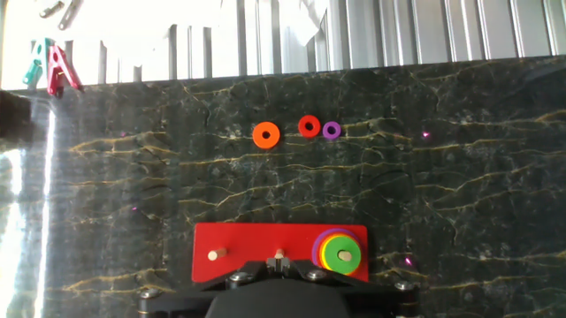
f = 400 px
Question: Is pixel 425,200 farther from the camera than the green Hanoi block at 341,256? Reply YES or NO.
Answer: YES.

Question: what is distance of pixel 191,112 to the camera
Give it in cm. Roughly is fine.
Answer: 45 cm.

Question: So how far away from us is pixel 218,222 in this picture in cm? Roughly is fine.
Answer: 43 cm.

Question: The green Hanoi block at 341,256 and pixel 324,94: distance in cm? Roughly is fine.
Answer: 18 cm.

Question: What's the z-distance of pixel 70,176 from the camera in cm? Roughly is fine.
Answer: 44 cm.

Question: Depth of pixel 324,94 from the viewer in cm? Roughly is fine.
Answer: 45 cm.

